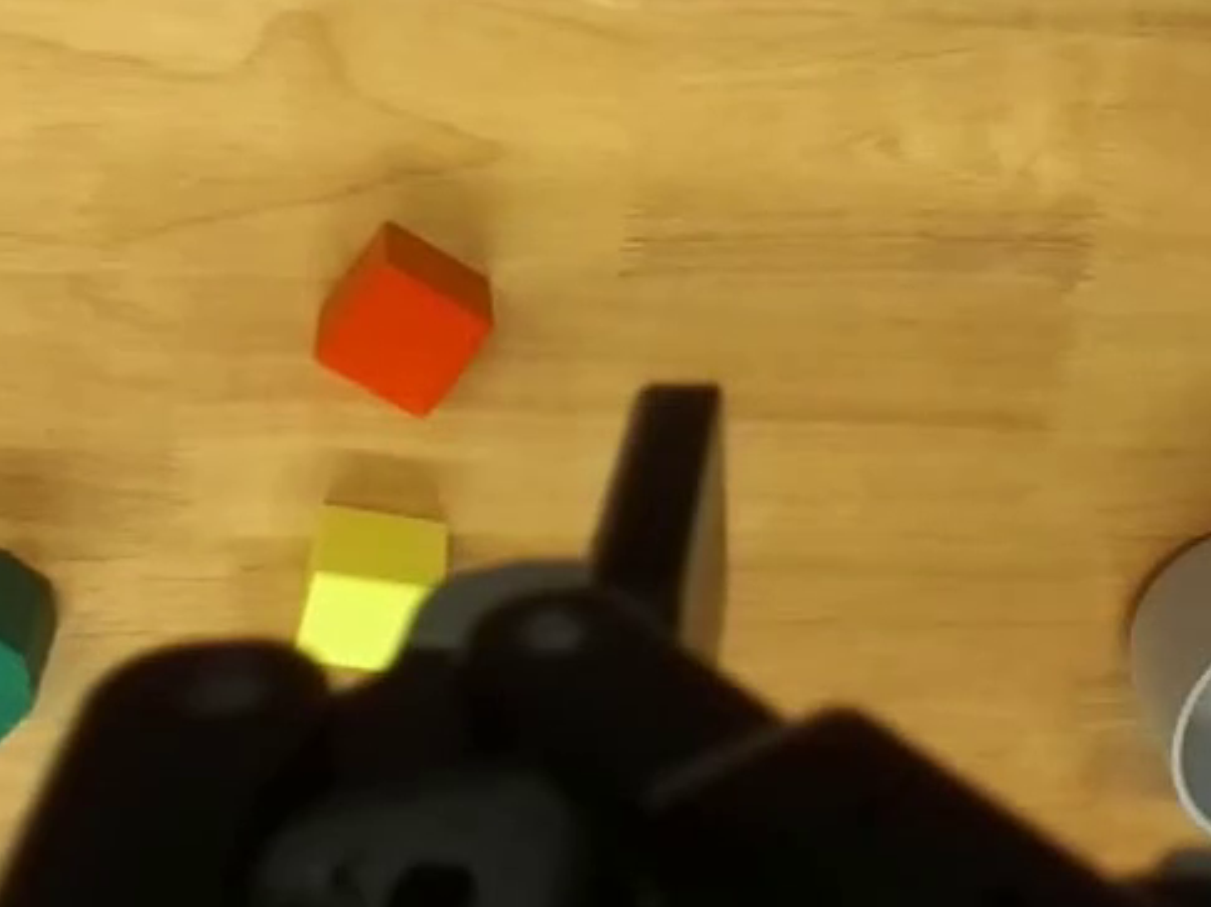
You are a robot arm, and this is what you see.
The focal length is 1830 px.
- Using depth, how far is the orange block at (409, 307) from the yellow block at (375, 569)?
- 7.7 cm
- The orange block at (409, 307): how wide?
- 3.7 cm
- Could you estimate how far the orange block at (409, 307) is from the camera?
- 45.1 cm
